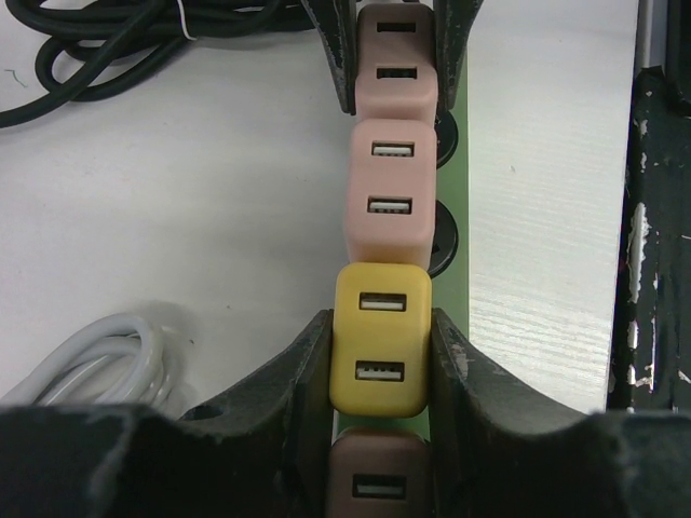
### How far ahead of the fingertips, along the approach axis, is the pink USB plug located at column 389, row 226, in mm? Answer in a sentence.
The fingertips would draw level with the pink USB plug located at column 389, row 226 after a forward move of 8 millimetres.

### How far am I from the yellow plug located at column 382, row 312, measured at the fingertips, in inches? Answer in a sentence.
The gap from the gripper tips to the yellow plug located at column 382, row 312 is around 1.1 inches.

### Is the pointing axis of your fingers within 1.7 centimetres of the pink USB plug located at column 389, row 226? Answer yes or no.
no

